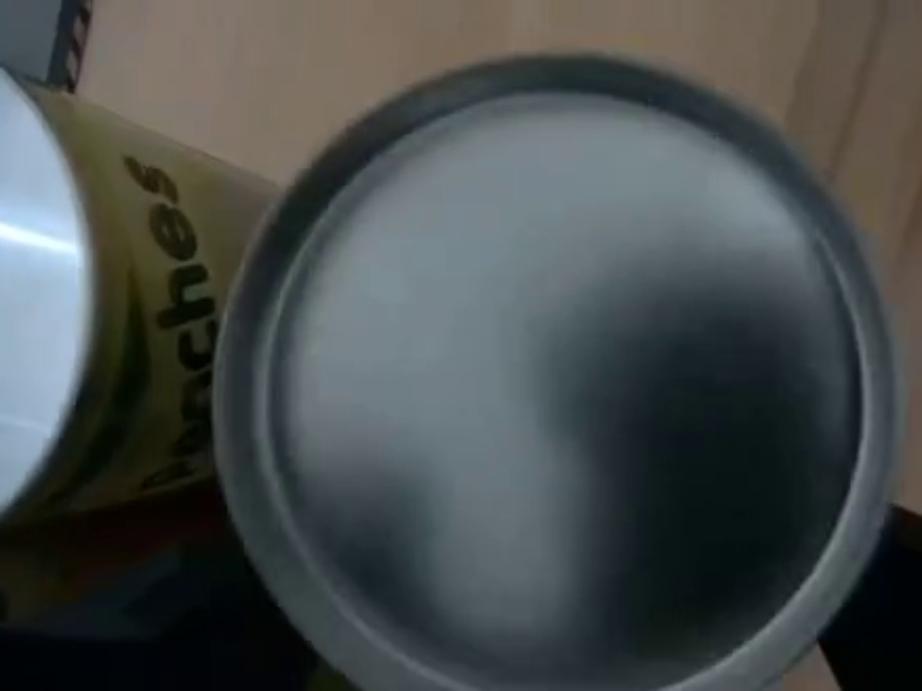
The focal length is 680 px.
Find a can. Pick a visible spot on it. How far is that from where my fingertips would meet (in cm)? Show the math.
Where the fingertips would meet: at (581, 505), depth: about 11.0 cm
Can: at (558, 388), depth: about 6.8 cm
Ahead = object depth - fingertip depth = 6.8 - 11.0 = -4.2 cm
Right of the fingertips: about -0.6 cm
Down from the fingertips: about -1.9 cm
Distance = sqrt(ahead^2 + right^2 + down^2) = sqrt((-4.2)^2 + (-0.6)^2 + (-1.9)^2) = 4.6 cm
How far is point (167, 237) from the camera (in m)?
0.087
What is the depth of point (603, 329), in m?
0.068
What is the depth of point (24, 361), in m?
0.076
